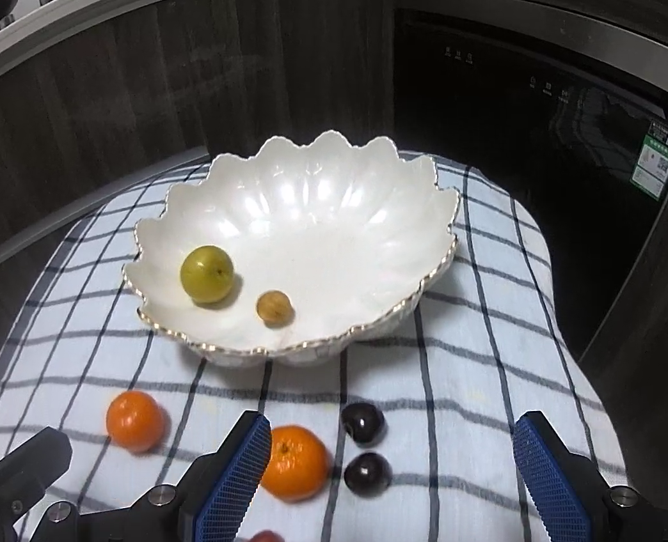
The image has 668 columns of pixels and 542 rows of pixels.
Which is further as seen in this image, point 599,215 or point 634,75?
point 599,215

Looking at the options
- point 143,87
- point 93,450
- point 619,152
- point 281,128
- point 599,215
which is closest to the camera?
point 93,450

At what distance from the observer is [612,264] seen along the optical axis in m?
0.429

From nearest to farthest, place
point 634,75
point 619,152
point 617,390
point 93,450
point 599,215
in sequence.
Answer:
1. point 93,450
2. point 634,75
3. point 619,152
4. point 599,215
5. point 617,390

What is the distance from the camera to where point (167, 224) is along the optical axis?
0.363m

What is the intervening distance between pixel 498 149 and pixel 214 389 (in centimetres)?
53.4

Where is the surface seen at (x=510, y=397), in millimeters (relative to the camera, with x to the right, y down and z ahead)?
(118, 85, 237)

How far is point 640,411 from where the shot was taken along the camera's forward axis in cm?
42.0

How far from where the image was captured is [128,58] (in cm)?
55.1

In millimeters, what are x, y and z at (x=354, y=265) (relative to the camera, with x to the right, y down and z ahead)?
(18, -5, 351)

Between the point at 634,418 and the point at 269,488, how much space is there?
550 mm

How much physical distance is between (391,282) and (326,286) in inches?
2.19

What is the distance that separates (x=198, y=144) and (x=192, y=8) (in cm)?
27.1

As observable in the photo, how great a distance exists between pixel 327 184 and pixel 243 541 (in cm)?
34.0

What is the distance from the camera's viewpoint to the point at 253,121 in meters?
0.742

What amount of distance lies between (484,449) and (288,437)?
121mm

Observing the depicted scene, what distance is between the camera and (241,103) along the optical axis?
0.706 m

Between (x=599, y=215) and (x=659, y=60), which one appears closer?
(x=659, y=60)

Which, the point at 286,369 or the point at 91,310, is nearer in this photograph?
the point at 286,369

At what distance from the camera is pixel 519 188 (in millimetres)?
560

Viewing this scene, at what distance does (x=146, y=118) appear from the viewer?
639 mm

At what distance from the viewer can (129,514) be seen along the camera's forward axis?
0.217 ft

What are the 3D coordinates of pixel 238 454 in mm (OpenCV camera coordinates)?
(-26, 46, 92)
